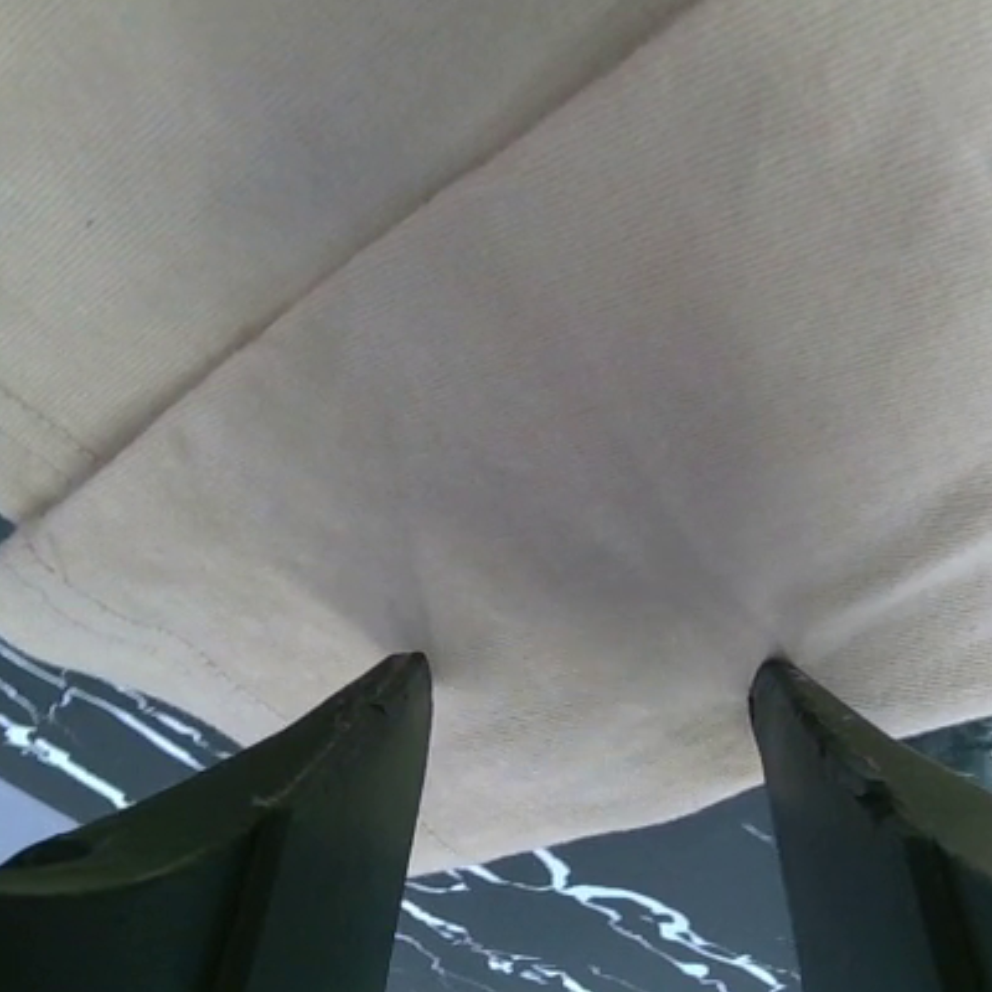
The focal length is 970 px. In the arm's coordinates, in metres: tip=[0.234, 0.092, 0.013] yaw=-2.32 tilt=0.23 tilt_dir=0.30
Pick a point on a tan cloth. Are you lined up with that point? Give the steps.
Tan cloth: pixel (918, 336)
Where the gripper would land: (601, 655)
Offset right in the image ≈ 0.035 m
Offset up in the image ≈ 0.061 m
Image right, in the arm's axes = (cos(yaw), sin(yaw)) = (cos(-2.32), sin(-2.32)) = (-0.681, -0.732)
Image up, in the arm's axes = (-sin(yaw), cos(yaw)) = (0.732, -0.681)
Move = offset right × image right + offset up × image up = 0.035 × (-0.681, -0.732) + 0.061 × (0.732, -0.681) = (0.021, -0.067) m
Target = tip + move = (0.234, 0.092) + (0.021, -0.067) = (0.255, 0.025) m
Distance to move = √(0.021² + (-0.067)²) = 0.070 m
Lined up (within 0.02 m)? 0.070 ≥ 0.02, so no
